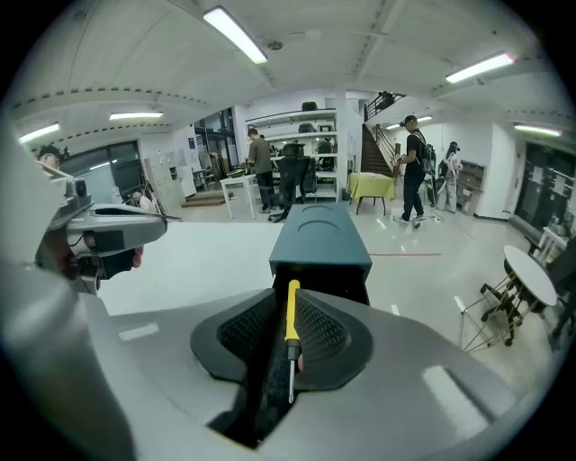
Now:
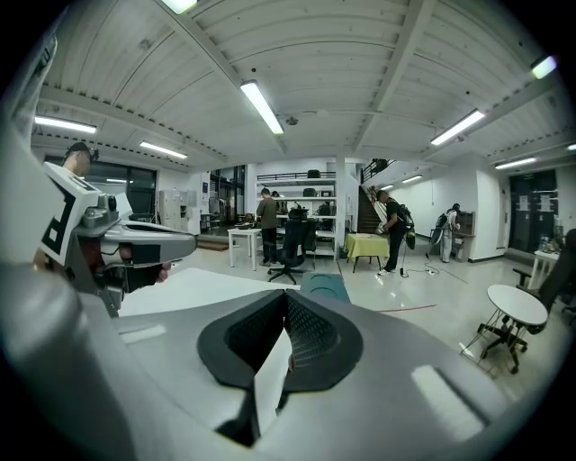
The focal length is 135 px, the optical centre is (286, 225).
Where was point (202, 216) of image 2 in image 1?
[195, 174]
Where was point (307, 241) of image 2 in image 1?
[306, 182]
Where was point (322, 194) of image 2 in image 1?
[321, 129]
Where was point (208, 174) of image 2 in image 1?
[192, 127]
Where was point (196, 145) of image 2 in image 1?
[170, 98]
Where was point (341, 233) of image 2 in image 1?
[343, 174]
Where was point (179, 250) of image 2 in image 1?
moved
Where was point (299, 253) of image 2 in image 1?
[297, 195]
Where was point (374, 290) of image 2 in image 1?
[377, 232]
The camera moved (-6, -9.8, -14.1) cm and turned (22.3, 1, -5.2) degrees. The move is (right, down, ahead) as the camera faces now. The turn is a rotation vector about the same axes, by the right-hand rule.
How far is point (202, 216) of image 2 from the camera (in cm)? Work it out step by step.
In image 1: (195, 174)
Lens distortion: too large to triangulate
Depth by eye ≈ 494.4 cm
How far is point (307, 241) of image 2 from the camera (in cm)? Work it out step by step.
In image 1: (306, 182)
Lens distortion: small
Corrected for the turn = (306, 182) rotated by (-22.3, -1, 5.2) degrees = (304, 238)
Disparity in x = 304 - 307 = -3 px, too small to triangulate
Depth by eye ≈ 238.7 cm
